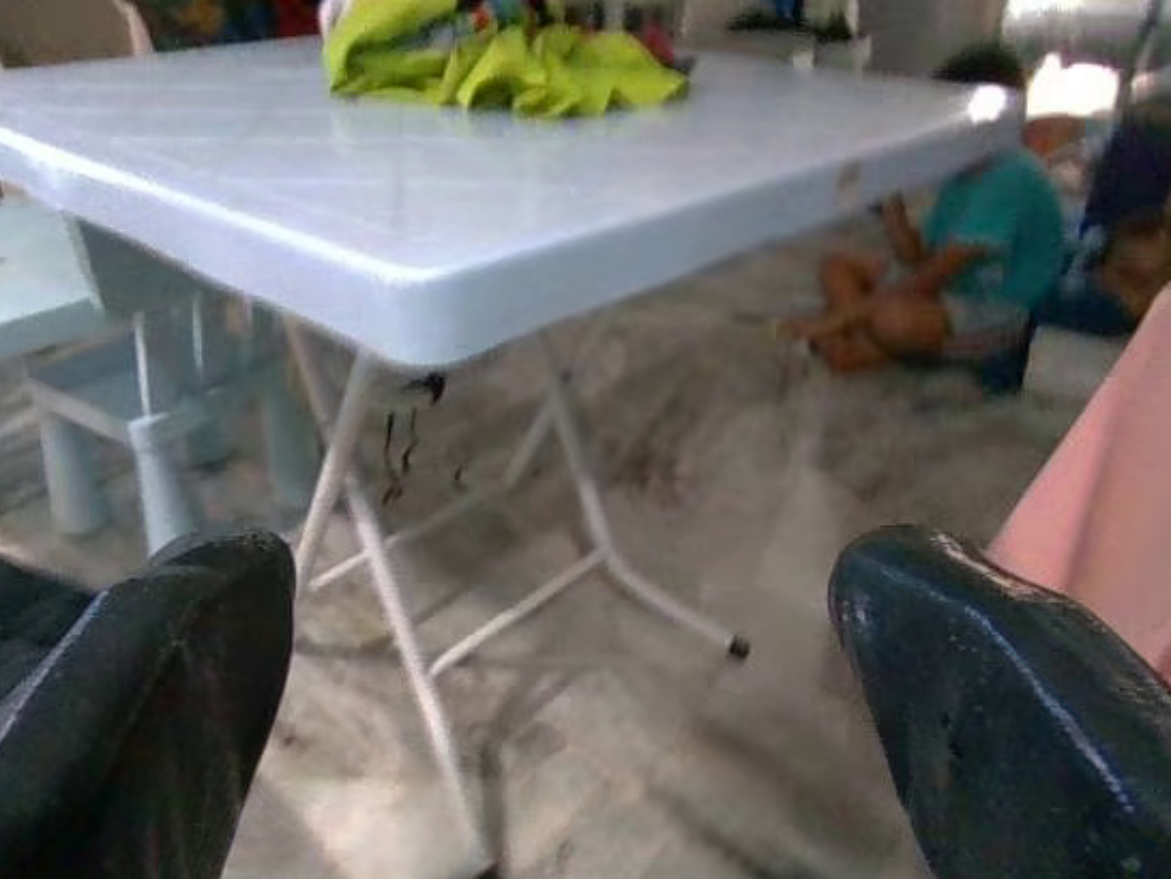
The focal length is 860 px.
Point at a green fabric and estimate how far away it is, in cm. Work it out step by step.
Pixel: (560, 69)
Endpoints: (326, 39), (684, 79)
Size in the image = sqrt((684 - 326)^2 + (79 - 39)^2) = 360 px
Physical size ≈ 31.9 cm
Depth = focal length * physical size / size in the image = 860 * 31.9 / 360 = 76.2 cm
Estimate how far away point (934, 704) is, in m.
0.080
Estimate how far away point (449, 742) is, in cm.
97.2
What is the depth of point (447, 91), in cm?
71.5
